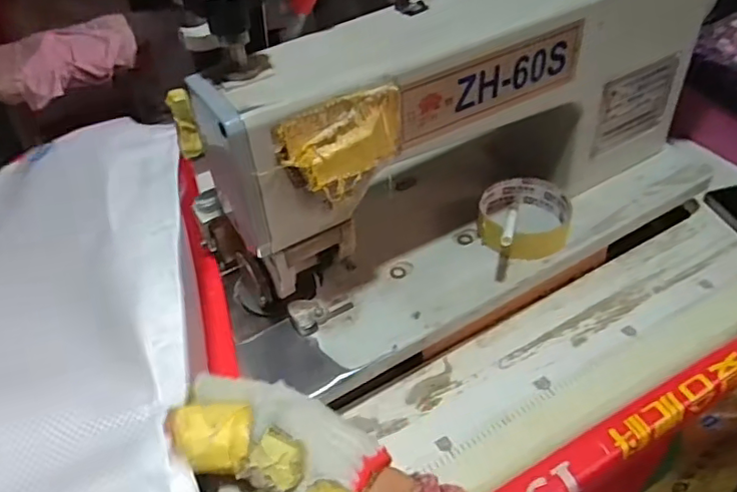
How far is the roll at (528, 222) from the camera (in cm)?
52.8
